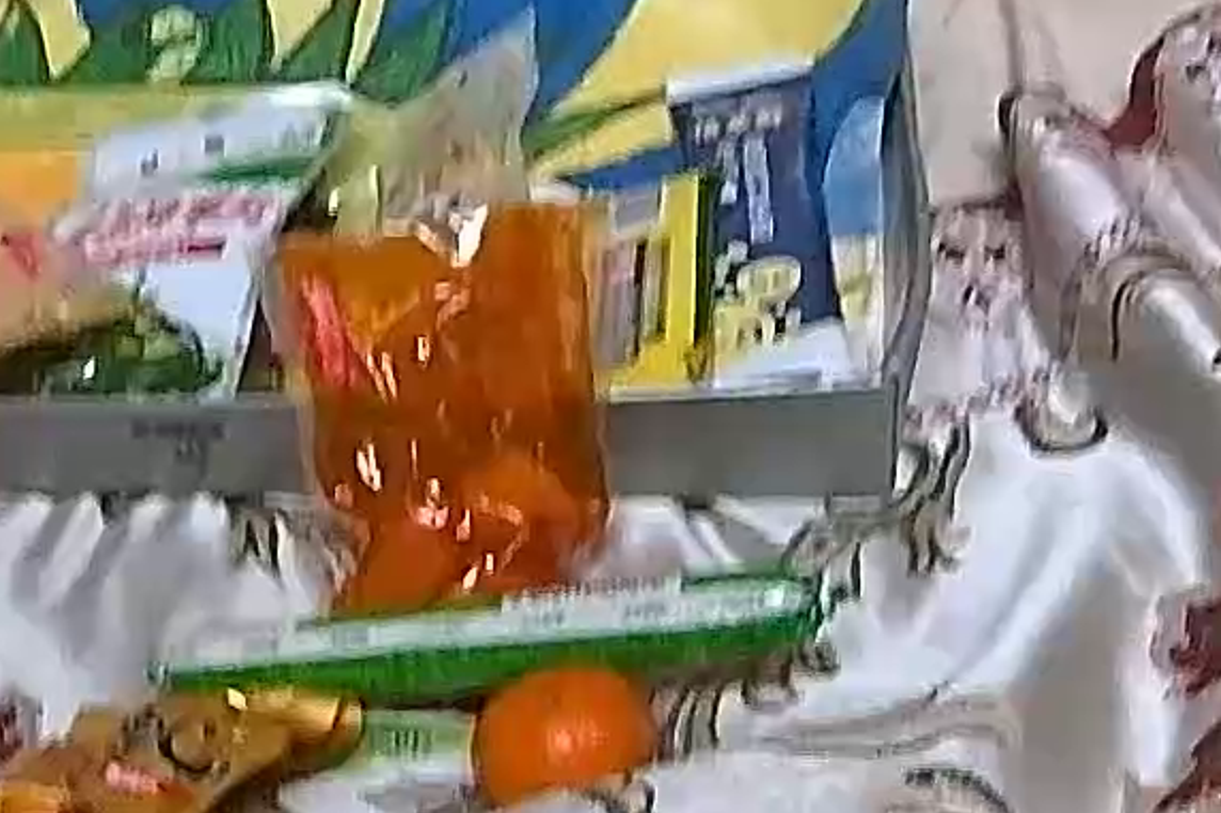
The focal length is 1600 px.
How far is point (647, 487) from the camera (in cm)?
36.4
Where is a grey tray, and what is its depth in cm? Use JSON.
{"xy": [11, 455], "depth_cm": 39.3}
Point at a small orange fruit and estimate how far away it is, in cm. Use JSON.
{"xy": [560, 728], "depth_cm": 29.3}
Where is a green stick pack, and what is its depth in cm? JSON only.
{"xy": [496, 632], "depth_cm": 31.3}
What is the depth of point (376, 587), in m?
0.339
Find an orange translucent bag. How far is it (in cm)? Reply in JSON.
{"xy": [447, 389], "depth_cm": 33.7}
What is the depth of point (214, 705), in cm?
31.9
